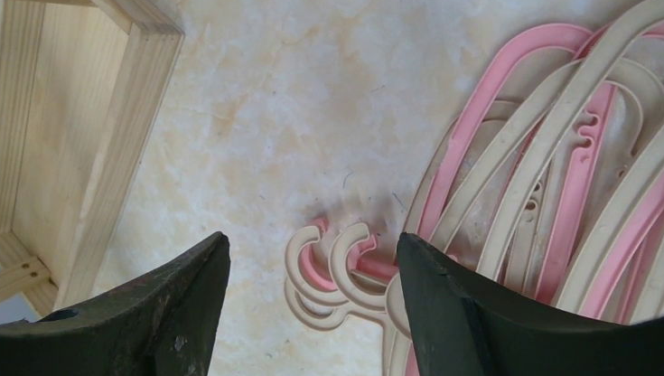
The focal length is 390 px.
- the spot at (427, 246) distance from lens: 129 millimetres
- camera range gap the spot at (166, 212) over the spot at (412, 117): 177 millimetres
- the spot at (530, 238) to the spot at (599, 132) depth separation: 39 millimetres
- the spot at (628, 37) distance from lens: 222 millimetres
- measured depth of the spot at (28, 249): 697 millimetres
